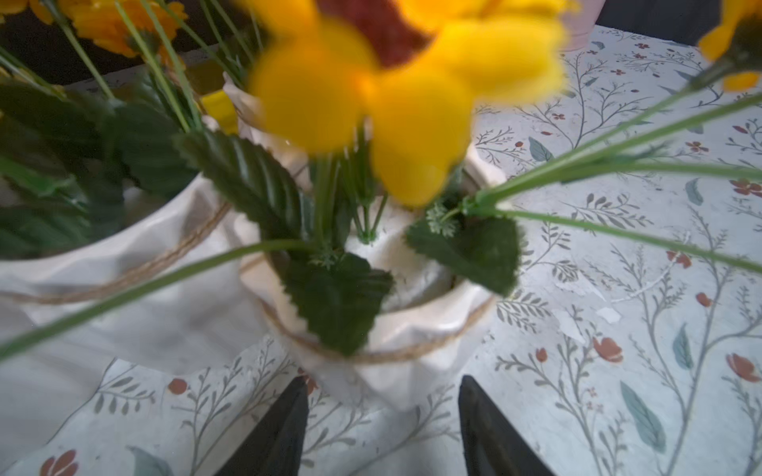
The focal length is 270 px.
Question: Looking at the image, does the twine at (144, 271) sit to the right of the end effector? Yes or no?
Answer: no

